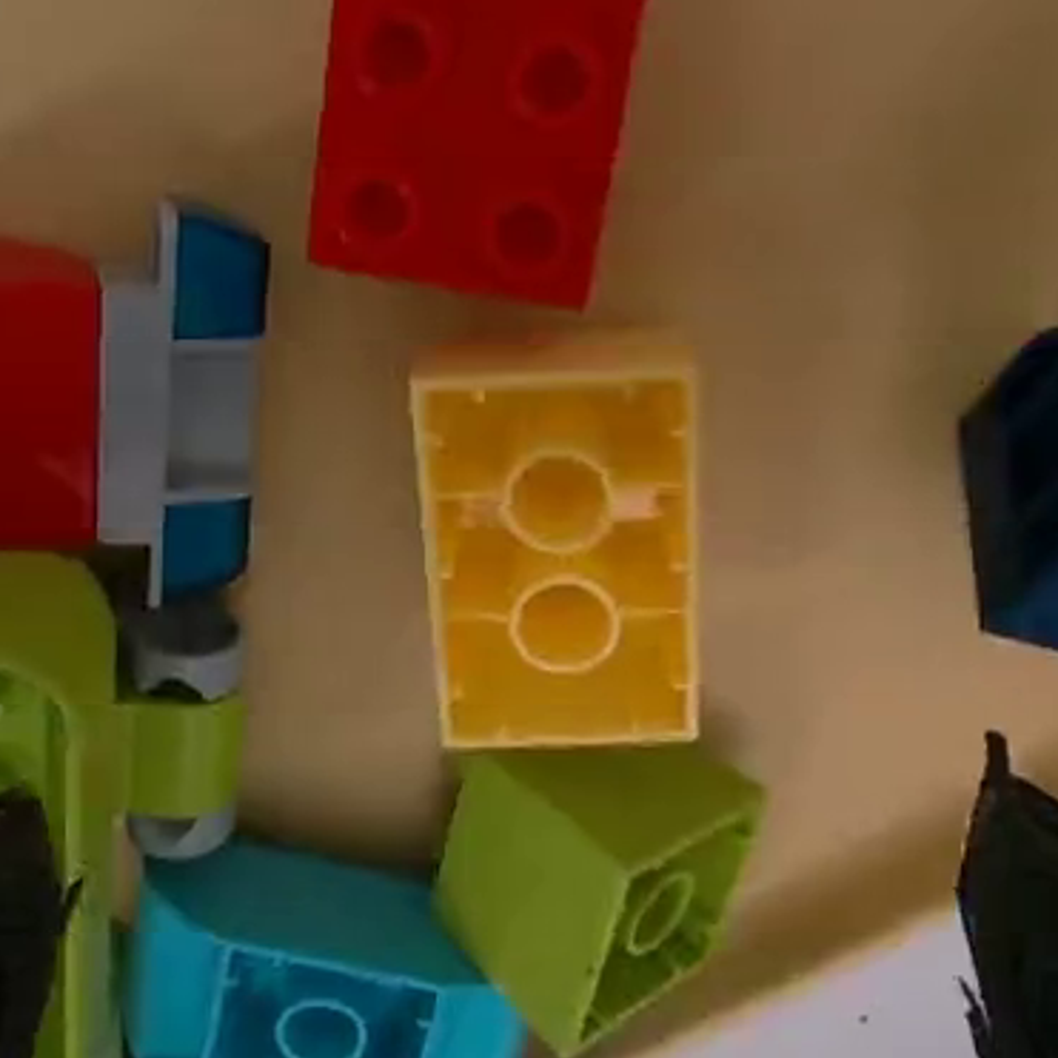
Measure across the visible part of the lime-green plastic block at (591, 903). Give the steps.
True span: about 4.2 cm
Endpoints: (440, 909), (731, 898)
Span in the image = sqrt((731 - 440)^2 + (909 - 898)^2) = 291 px
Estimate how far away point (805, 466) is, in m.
0.151
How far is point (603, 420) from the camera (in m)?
0.127
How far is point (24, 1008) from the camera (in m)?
0.087
